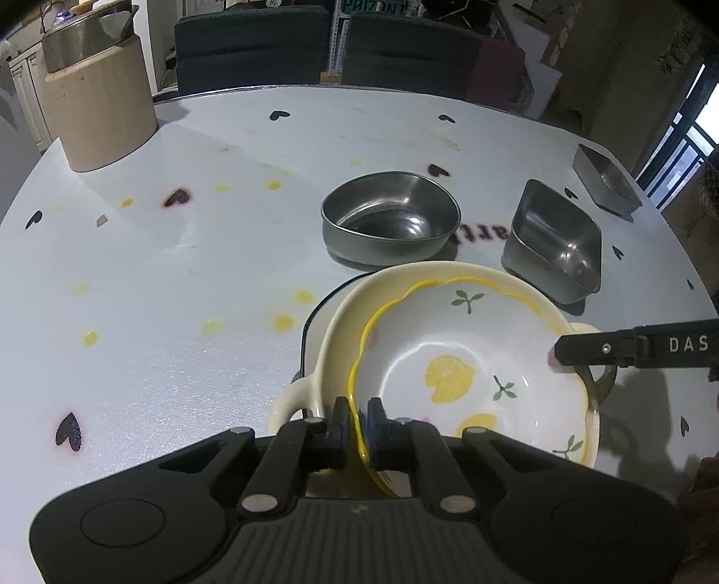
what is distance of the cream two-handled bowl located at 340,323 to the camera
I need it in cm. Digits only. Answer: 16.5
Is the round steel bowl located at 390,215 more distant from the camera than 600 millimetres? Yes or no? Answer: No.
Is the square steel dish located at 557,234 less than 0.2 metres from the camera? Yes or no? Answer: No.
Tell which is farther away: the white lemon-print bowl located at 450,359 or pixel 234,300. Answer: pixel 234,300
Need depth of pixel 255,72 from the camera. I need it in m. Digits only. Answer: 0.616
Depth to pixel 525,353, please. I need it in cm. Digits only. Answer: 19.5
